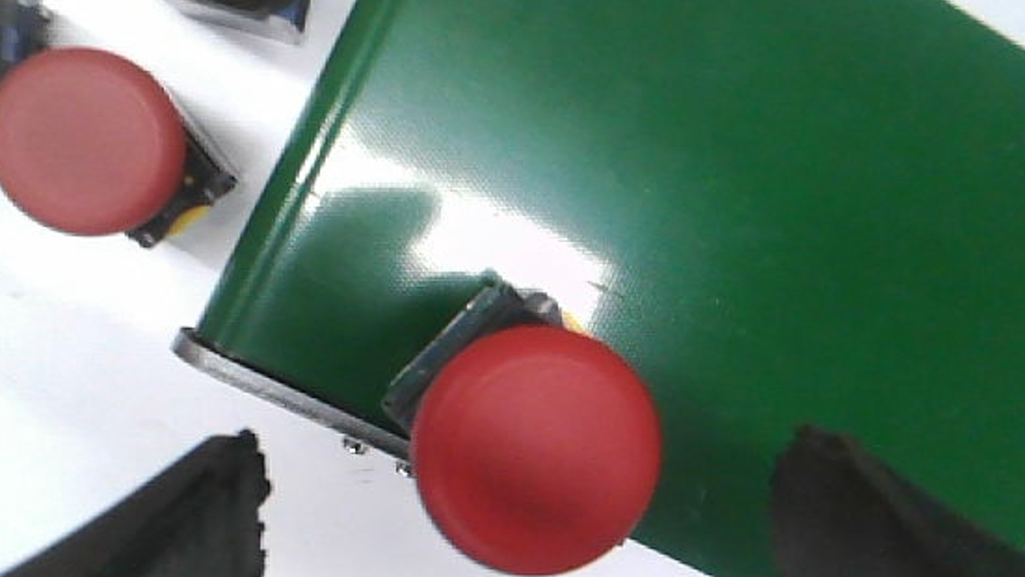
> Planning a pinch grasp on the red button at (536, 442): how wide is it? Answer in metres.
around 0.041 m
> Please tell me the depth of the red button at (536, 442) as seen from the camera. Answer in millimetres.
around 147 mm
